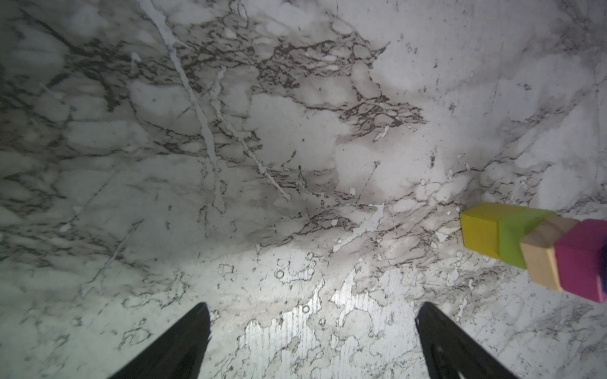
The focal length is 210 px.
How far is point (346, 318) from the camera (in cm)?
15.4
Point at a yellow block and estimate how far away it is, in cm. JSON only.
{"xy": [479, 219], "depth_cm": 16.0}
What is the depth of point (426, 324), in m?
0.086
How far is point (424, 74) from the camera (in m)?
0.155
